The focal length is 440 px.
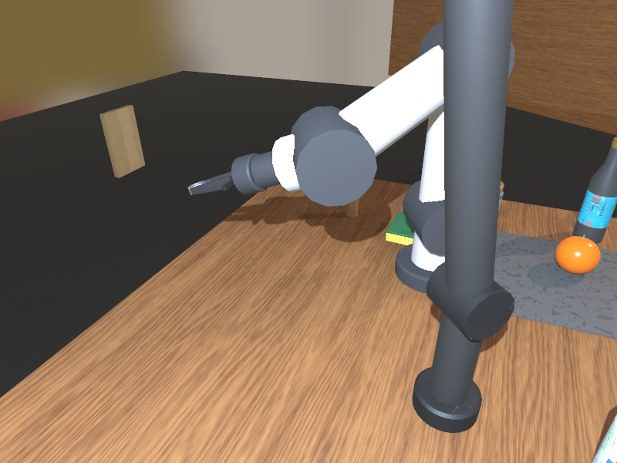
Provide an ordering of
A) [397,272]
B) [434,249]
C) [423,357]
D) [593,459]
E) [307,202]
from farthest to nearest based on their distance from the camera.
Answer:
[307,202], [397,272], [434,249], [423,357], [593,459]

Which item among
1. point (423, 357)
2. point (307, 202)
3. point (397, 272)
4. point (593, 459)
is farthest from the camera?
point (307, 202)

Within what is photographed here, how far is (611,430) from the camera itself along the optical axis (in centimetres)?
50.1

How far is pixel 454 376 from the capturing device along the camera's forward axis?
550 mm

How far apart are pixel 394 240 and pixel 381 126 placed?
1.433 feet

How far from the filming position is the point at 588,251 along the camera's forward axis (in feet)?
2.748

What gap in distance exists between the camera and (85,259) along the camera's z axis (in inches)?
83.04

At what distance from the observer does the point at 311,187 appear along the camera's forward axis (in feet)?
1.876

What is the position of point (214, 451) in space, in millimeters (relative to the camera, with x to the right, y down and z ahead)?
(-119, 281, 559)

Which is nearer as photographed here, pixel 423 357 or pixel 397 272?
pixel 423 357

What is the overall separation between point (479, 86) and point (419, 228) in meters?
0.439

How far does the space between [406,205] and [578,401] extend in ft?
1.352

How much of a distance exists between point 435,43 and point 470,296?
0.401 meters

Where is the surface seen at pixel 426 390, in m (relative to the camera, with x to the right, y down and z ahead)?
(0.160, 0.216, 0.596)

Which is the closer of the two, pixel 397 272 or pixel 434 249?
pixel 434 249

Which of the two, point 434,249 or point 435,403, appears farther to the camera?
point 434,249

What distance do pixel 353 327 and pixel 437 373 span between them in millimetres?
209

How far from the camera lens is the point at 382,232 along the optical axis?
40.60 inches

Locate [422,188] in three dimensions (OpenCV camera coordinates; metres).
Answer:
(0.204, -0.077, 0.785)

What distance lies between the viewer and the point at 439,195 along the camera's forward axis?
75.9 cm

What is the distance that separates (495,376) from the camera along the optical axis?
2.165ft

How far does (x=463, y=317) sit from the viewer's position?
48.1 centimetres

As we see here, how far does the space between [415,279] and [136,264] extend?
1605mm
